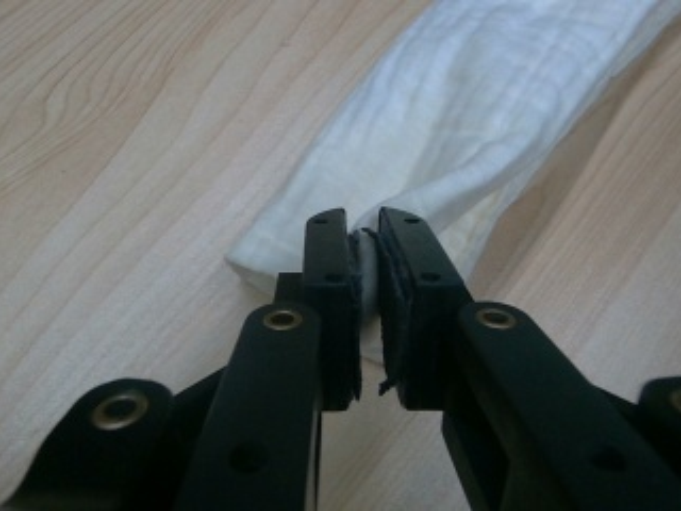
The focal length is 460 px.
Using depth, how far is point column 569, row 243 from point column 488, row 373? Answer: 10.8 centimeters
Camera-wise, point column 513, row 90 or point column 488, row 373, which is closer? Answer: point column 488, row 373
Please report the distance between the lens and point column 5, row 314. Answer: 14.0 centimeters
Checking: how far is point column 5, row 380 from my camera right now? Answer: 13.3 centimeters
